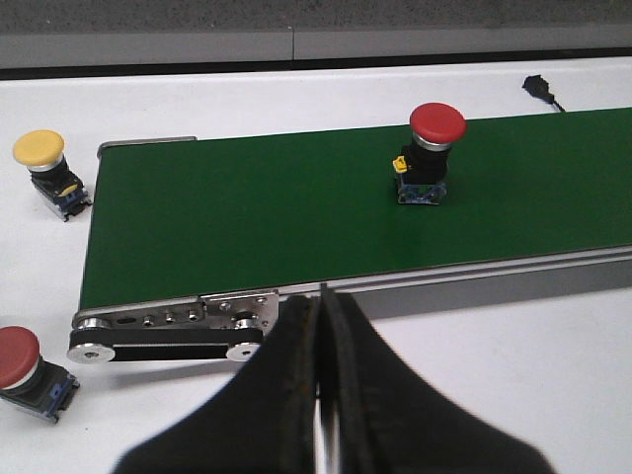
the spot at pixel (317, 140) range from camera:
418 mm
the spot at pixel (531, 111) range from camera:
565 mm
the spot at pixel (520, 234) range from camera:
366 mm
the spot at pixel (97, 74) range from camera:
565 mm
